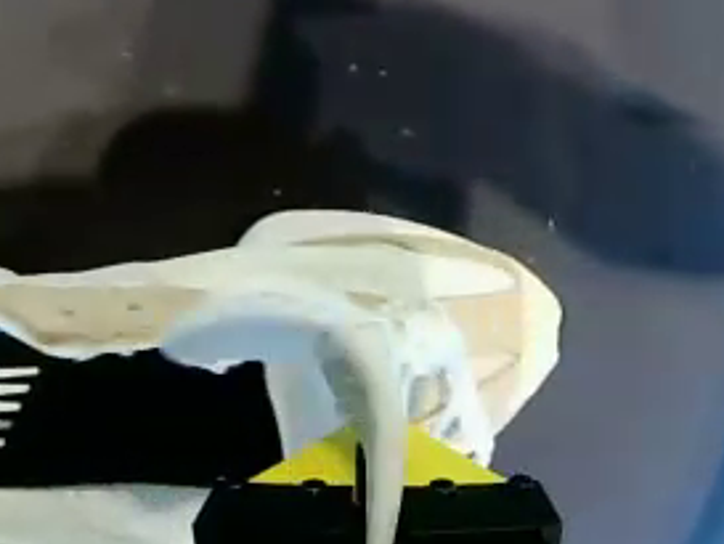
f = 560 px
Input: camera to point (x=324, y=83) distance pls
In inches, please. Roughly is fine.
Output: Approximately 9 in.
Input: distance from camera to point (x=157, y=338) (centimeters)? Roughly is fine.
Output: 12 cm, roughly.
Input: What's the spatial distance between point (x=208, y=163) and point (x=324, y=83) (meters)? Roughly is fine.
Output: 0.06 m or so.
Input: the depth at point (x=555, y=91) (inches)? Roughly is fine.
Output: It's about 10 in away.
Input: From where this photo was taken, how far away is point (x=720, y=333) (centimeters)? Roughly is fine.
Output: Roughly 34 cm from the viewpoint.
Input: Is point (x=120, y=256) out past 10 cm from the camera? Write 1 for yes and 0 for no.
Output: 1
